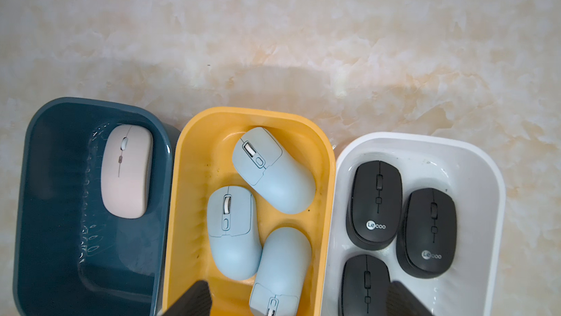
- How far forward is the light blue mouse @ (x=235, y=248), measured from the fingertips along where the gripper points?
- Estimated 13.0 centimeters.
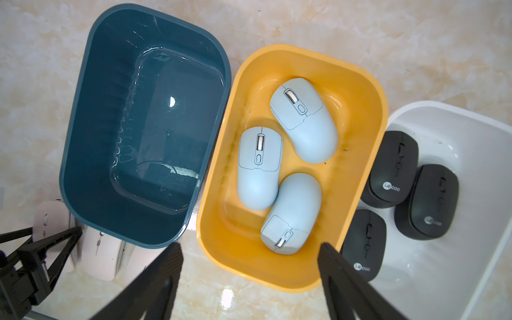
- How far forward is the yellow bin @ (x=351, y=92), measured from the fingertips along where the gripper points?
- Estimated 16.0 centimeters.
